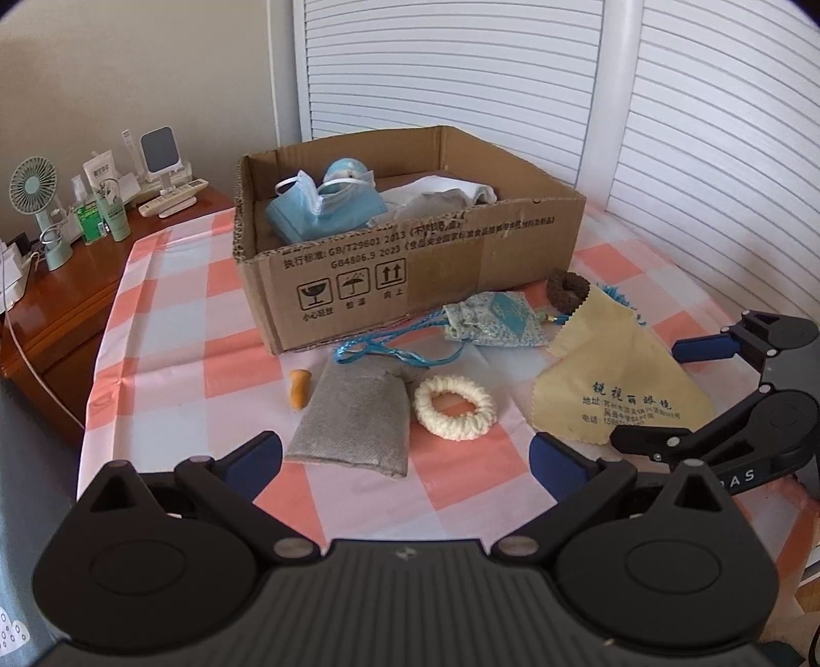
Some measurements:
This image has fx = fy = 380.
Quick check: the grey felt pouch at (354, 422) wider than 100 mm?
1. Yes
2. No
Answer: 2
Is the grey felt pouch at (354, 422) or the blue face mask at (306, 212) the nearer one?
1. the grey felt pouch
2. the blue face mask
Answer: 1
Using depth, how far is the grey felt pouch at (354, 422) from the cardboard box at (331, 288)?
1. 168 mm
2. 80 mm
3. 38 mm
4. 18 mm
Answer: 2
